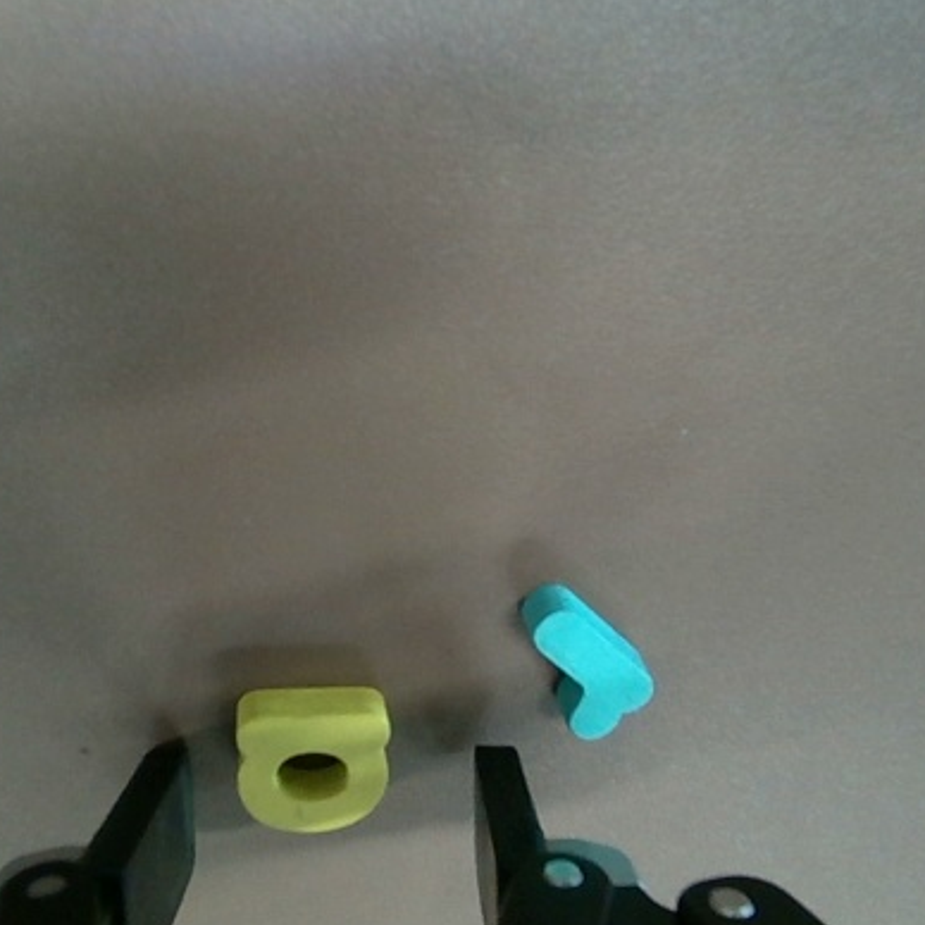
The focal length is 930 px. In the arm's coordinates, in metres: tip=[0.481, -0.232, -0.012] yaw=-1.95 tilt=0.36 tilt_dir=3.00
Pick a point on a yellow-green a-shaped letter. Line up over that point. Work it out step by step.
Yellow-green a-shaped letter: pixel (313, 759)
Spot straight below the gripper: (333, 798)
Offset right in the picture ≈ -0.003 m
Offset up in the picture ≈ 0.014 m
Picture right, in the arm's axes = (cos(yaw), sin(yaw)) = (cos(-1.95), sin(-1.95)) = (-0.370, -0.929)
Picture up, in the arm's axes = (-sin(yaw), cos(yaw)) = (0.929, -0.370)
Move = offset right × picture right + offset up × picture up = -0.003 × (-0.370, -0.929) + 0.014 × (0.929, -0.370) = (0.014, -0.002) m
Goal = tip + move = (0.481, -0.232) + (0.014, -0.002) = (0.495, -0.234) m
Distance to move = √(0.014² + (-0.002)²) = 0.014 m
Lined up before moving (within 0.02 m)? 0.014 < 0.02, so yes
